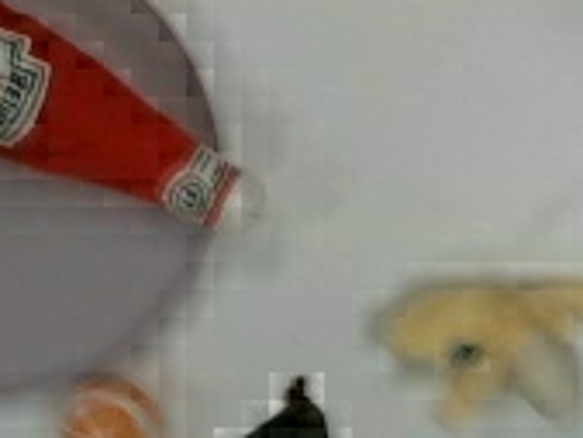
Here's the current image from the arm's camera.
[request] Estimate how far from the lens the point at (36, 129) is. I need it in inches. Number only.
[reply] 21.2
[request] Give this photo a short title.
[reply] Ketchup bottle on a grey plate
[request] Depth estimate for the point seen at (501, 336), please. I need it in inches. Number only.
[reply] 22.4
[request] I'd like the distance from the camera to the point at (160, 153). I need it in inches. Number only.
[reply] 21.3
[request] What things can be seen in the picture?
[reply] A ketchup bottle, a round grey plate, a yellow object with a dark spot, an orange round object and a black pointed object on a white surface.
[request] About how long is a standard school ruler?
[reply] About 30 centimetres
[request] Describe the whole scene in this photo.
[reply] A red ketchup bottle with a white cap lies across a round grey plate on a white surface. To the right is a blurry yellow object with a dark spot, and an orange round object and a black pointed object are partly visible along the bottom edge. The picture is low in resolution and somewhat blurry.
